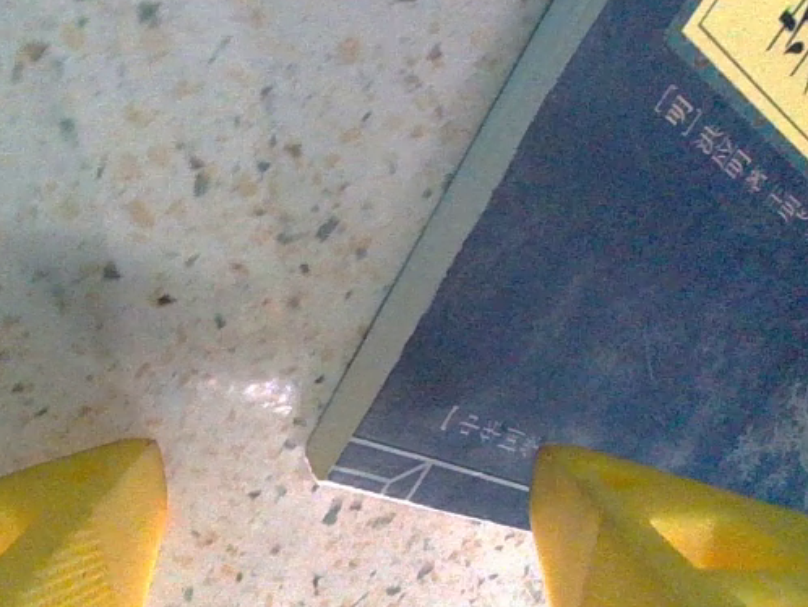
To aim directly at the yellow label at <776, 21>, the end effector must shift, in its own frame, up.
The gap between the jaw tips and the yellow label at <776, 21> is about 98 millimetres.
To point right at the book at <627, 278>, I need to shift 48 millimetres to the right and 18 millimetres up.
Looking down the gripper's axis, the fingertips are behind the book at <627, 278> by 28 millimetres.
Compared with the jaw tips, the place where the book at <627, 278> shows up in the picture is higher.
